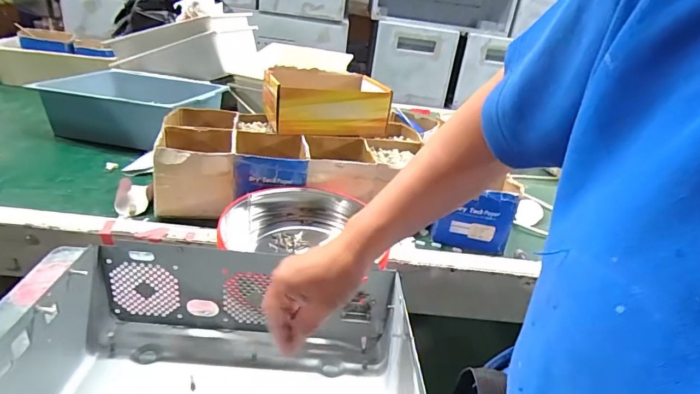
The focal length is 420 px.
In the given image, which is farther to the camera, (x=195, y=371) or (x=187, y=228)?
(x=187, y=228)

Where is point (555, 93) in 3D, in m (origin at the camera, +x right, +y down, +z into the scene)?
(0.125, -0.063, 0.257)

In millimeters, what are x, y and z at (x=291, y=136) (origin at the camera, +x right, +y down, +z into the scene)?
(-113, -117, 814)

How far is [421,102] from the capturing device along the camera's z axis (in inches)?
65.17

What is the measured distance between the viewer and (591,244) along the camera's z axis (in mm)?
164

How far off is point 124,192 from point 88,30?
1236 millimetres

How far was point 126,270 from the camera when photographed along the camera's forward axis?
18.35 inches

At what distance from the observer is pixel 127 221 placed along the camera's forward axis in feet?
2.210

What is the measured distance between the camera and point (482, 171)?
355 millimetres

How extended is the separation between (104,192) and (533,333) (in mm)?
797

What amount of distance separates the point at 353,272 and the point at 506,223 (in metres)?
0.469

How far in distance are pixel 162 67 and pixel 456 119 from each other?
1057mm

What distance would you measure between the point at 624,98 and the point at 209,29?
43.53 inches

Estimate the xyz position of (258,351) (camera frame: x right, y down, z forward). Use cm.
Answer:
(-10.4, 17.6, 47.8)

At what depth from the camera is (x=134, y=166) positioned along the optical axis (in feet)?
2.879

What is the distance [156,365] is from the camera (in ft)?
1.464

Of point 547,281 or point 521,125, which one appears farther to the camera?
point 521,125

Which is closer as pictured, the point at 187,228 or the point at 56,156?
the point at 187,228

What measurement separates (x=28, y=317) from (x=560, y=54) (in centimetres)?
44.8

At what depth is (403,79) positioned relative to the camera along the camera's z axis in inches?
64.18

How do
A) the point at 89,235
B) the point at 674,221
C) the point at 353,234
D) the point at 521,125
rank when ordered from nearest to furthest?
the point at 674,221 < the point at 521,125 < the point at 353,234 < the point at 89,235

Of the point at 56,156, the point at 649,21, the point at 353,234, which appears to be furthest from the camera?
the point at 56,156

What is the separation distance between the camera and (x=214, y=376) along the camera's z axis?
0.441 m
